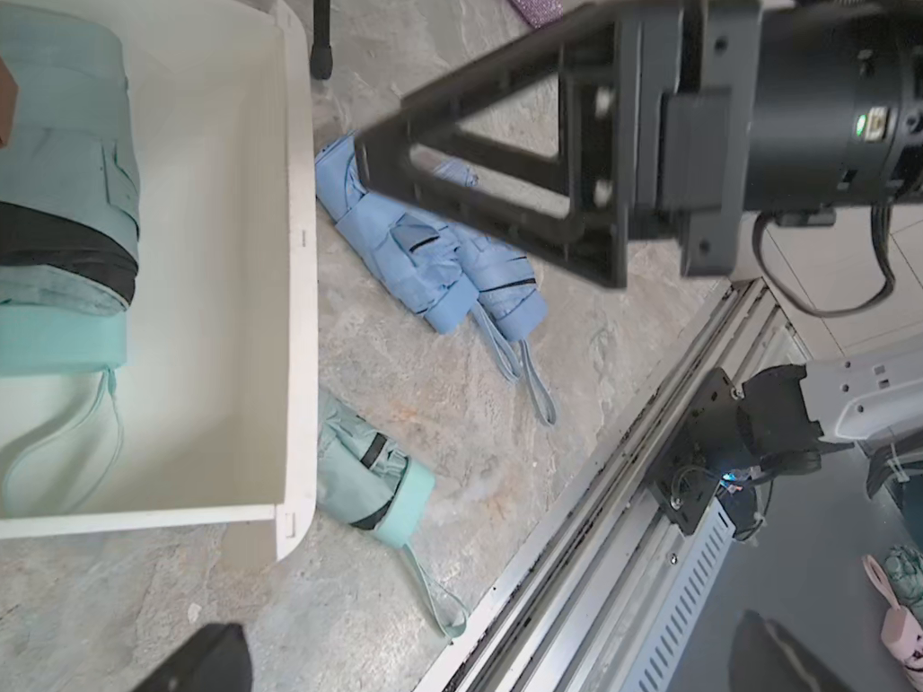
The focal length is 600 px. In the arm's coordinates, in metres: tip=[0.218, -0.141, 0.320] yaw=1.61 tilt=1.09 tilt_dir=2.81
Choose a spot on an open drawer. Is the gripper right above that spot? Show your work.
Open drawer: pixel (296, 257)
Where the gripper would land: (160, 653)
Gap right in the image ≈ -0.002 m
Gap up in the image ≈ 0.153 m
Image right, in the arm's axes = (cos(yaw), sin(yaw)) = (cos(1.61), sin(1.61)) = (-0.039, 0.999)
Image up, in the arm's axes = (-sin(yaw), cos(yaw)) = (-0.999, -0.039)
Move = gap right × image right + gap up × image up = -0.002 × (-0.039, 0.999) + 0.153 × (-0.999, -0.039) = (-0.153, -0.008) m
New position = tip + move = (0.218, -0.141) + (-0.153, -0.008) = (0.065, -0.149) m
Length of the move = √((-0.153)² + (-0.008)²) = 0.153 m
Lined up (within 0.02 m)? 0.153 ≥ 0.02, so no
